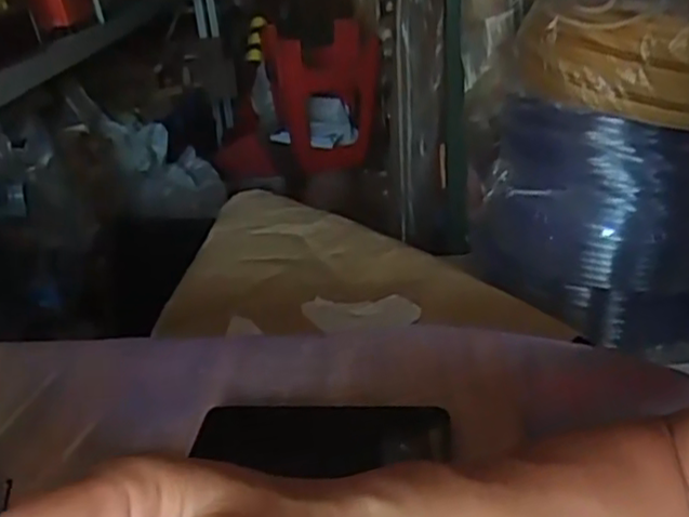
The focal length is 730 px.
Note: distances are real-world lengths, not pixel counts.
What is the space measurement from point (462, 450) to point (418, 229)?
3.354 ft

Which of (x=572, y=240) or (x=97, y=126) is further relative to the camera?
(x=97, y=126)

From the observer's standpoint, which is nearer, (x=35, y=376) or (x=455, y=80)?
(x=35, y=376)

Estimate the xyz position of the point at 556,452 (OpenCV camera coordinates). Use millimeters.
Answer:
(99, 91, 340)

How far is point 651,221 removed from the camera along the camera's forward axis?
862 millimetres

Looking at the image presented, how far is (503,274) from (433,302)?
0.373 feet

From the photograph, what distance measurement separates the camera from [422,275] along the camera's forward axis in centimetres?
107.2

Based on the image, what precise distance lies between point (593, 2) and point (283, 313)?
1.820 ft

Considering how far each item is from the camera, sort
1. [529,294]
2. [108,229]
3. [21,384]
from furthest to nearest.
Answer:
[108,229], [529,294], [21,384]

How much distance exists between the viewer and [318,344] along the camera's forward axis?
0.56 meters

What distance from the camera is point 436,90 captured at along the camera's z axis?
1247mm

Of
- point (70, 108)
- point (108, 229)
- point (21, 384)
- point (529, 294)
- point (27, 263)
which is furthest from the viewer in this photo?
point (70, 108)

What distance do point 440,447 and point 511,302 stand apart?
0.56 m

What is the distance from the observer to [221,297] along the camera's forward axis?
3.429 ft

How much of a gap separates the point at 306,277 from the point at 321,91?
1759mm

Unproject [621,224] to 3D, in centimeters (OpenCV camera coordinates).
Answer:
(33.4, -4.1, 88.1)

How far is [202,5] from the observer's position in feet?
8.63

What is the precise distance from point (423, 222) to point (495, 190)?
1.610 feet

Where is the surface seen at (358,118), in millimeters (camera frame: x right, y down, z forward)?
(55, -543, 2845)

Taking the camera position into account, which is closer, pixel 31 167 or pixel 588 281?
pixel 588 281

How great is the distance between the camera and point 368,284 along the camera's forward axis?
107.0cm

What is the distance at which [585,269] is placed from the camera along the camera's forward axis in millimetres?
941

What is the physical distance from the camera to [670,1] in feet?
2.69
